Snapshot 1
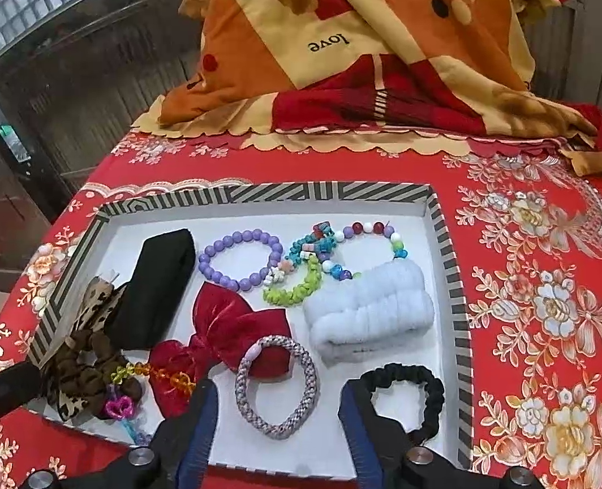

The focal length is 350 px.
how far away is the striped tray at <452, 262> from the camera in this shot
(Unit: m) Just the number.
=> 0.23
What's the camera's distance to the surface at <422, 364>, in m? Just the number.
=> 0.21
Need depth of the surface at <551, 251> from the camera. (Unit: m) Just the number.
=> 0.27
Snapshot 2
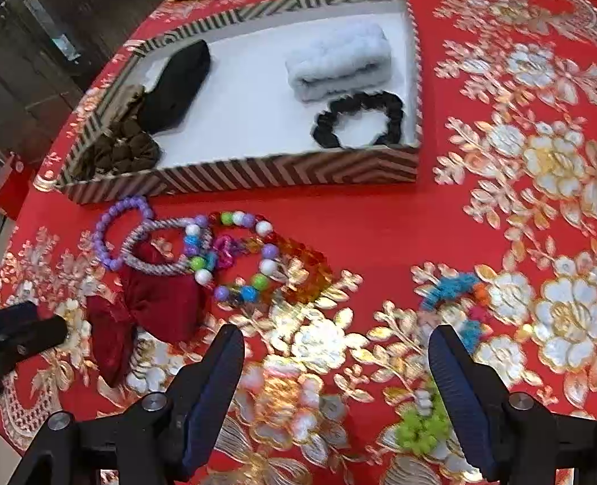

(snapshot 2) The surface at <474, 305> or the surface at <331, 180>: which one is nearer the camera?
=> surface at <474, 305>
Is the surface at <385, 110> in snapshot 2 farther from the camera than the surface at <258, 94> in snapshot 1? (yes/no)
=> No.
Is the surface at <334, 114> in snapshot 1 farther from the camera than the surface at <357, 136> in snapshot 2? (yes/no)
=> Yes.
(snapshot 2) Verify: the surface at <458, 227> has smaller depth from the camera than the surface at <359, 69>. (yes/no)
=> Yes.
